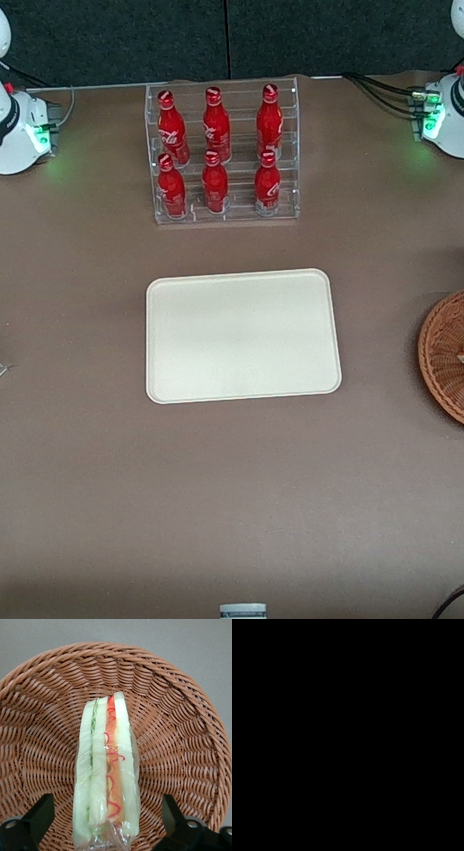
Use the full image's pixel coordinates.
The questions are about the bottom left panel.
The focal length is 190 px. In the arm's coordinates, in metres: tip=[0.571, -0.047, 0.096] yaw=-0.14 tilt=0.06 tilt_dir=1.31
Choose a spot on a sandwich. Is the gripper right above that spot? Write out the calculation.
Sandwich: at (108, 774)
Spot straight below the gripper: (109, 797)
Offset right in the picture ≈ 0.000 m
Offset up in the picture ≈ 0.025 m
Picture right, in the arm's axes = (cos(yaw), sin(yaw)) = (cos(-0.14), sin(-0.14)) = (0.990, -0.140)
Picture up, in the arm's axes = (-sin(yaw), cos(yaw)) = (0.140, 0.990)
Move = offset right × picture right + offset up × picture up = 0.000 × (0.990, -0.140) + 0.025 × (0.140, 0.990) = (0.004, 0.025) m
New position = tip + move = (0.571, -0.047) + (0.004, 0.025) = (0.575, -0.022) m
Length of the move = √(0.004² + 0.025²) = 0.025 m
Lined up (within 0.02 m)? 0.025 ≥ 0.02, so no
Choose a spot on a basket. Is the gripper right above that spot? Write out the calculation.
Basket: at (180, 735)
Spot straight below the gripper: (109, 797)
Offset right in the picture ≈ 0.086 m
Offset up in the picture ≈ 0.045 m
Picture right, in the arm's axes = (cos(yaw), sin(yaw)) = (cos(-0.14), sin(-0.14)) = (0.990, -0.140)
Picture up, in the arm's axes = (-sin(yaw), cos(yaw)) = (0.140, 0.990)
Move = offset right × picture right + offset up × picture up = 0.086 × (0.990, -0.140) + 0.045 × (0.140, 0.990) = (0.091, 0.033) m
New position = tip + move = (0.571, -0.047) + (0.091, 0.033) = (0.662, -0.014) m
Length of the move = √(0.091² + 0.033²) = 0.097 m
Lined up (within 0.02 m)? 0.097 ≥ 0.02, so no
